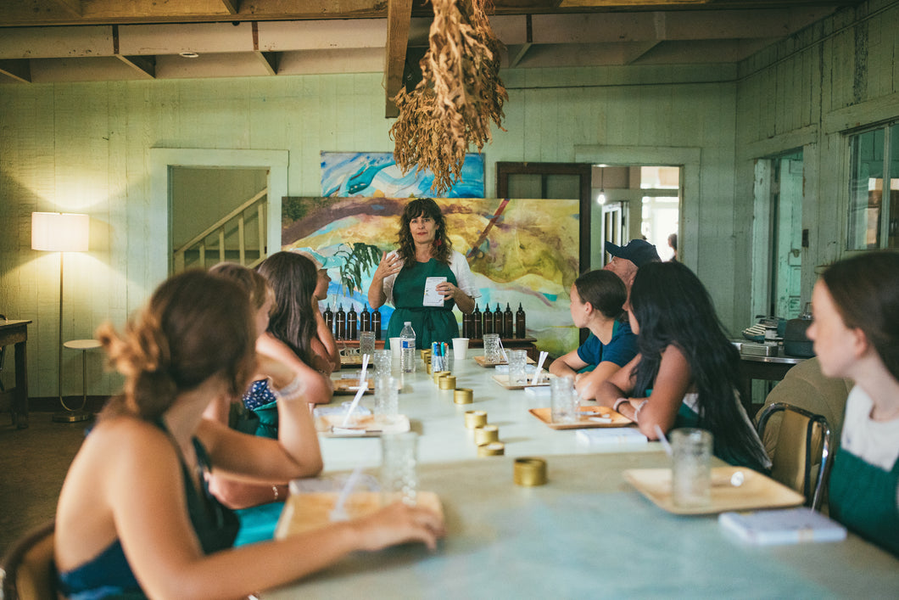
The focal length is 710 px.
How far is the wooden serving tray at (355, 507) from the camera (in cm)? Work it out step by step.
Edge pixels: (277, 523), (441, 502)
True size ≈ 34.1 cm
Size in the image = sqrt((441 - 277)^2 + (523 - 502)^2) = 165 px
Depth = focal length * true size / size in the image = 710 * 34.1 / 165 = 146.7 cm
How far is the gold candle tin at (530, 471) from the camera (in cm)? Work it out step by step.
Edge pixels: (513, 471), (547, 471)
True size ≈ 8.1 cm
Size in the image = 547 - 513 = 34 px
Depth = focal length * true size / size in the image = 710 * 8.1 / 34 = 169.1 cm
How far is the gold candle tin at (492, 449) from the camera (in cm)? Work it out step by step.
Edge pixels: (477, 450), (504, 448)
True size ≈ 7.5 cm
Size in the image = sqrt((504 - 477)^2 + (450 - 448)^2) = 27 px
Depth = focal length * true size / size in the image = 710 * 7.5 / 27 = 197.2 cm
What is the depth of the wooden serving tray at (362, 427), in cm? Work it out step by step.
Edge pixels: (317, 426), (409, 425)
True size ≈ 29.1 cm
Size in the image = sqrt((409 - 317)^2 + (426 - 425)^2) = 92 px
Depth = focal length * true size / size in the image = 710 * 29.1 / 92 = 224.6 cm
